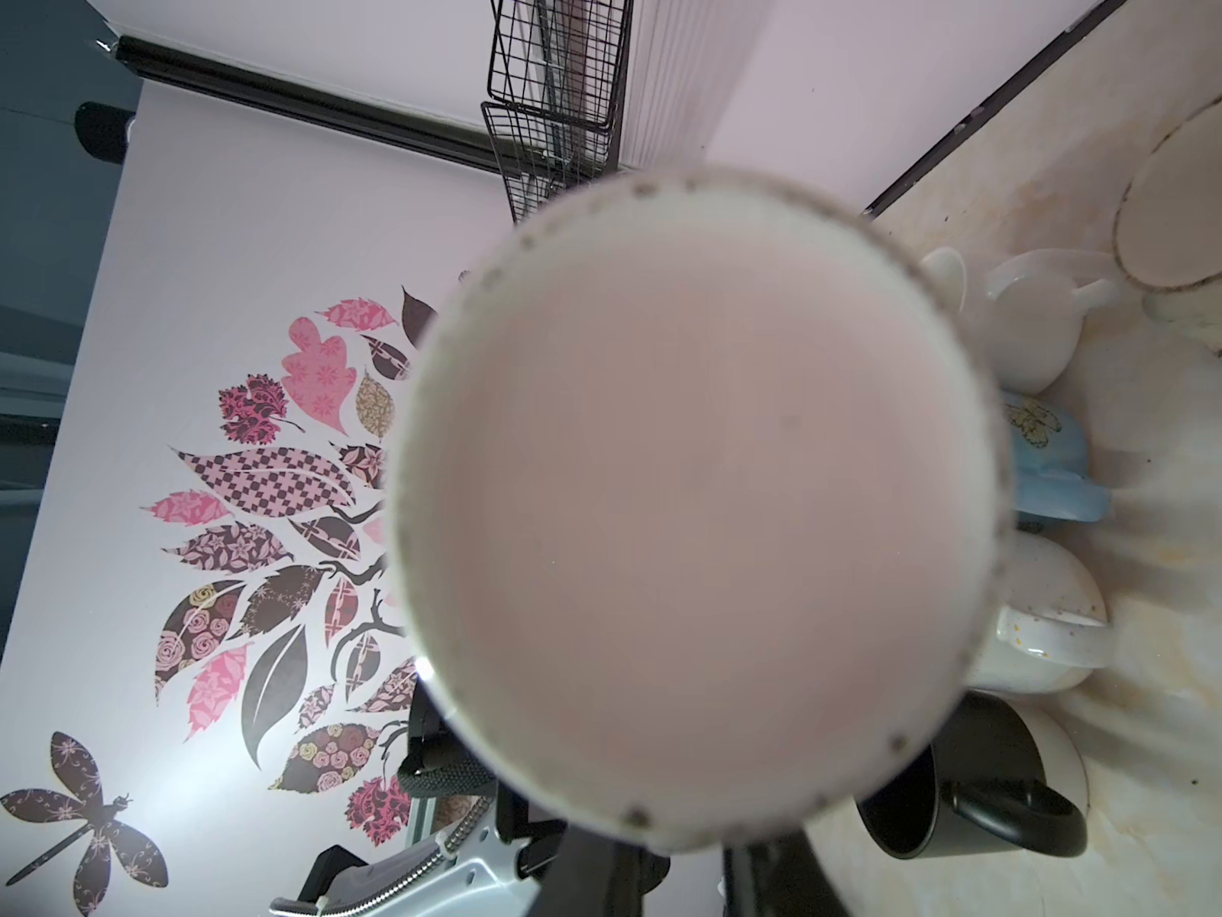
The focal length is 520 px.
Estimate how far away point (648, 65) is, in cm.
55.4
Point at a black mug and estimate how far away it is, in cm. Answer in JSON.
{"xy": [972, 800], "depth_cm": 24.6}
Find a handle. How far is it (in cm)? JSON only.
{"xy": [1018, 810], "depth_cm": 23.6}
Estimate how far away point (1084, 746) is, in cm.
28.7
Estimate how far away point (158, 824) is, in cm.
62.4
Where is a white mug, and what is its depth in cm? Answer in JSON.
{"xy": [1049, 635], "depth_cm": 22.9}
